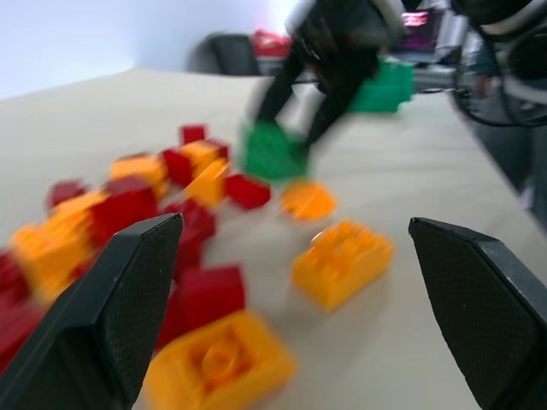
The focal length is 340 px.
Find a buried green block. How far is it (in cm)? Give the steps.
Location: (270, 157)
Edges: (244, 146), (307, 160)
Size in the image = √((307 - 244)² + (160 - 146)²) = 65 px
Actual size ≈ 4.2 cm
Depth = focal length · actual size / size in the image = 340 · 4.2 / 65 = 22.0 cm
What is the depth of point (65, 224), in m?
0.21
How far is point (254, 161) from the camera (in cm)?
22.0
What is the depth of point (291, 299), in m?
0.21
